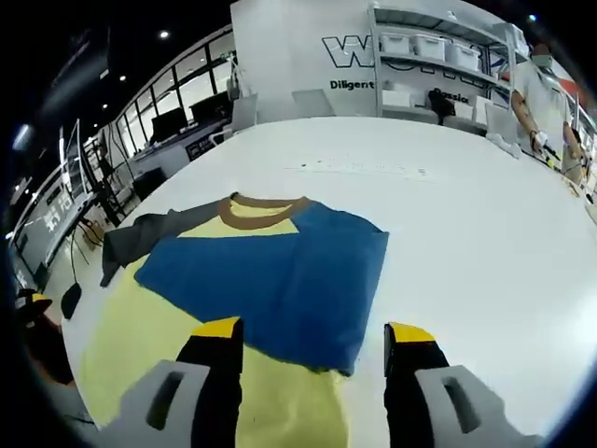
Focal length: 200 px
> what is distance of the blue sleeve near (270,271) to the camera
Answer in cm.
18.6 cm
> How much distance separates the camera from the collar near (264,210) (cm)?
26.6 cm
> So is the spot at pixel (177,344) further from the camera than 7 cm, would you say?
yes
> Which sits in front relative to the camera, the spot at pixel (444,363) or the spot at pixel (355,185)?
the spot at pixel (444,363)
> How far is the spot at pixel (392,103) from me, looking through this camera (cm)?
140.2 cm
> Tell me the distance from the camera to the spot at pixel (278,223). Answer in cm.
23.9 cm
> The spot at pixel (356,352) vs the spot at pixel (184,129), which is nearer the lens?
the spot at pixel (356,352)
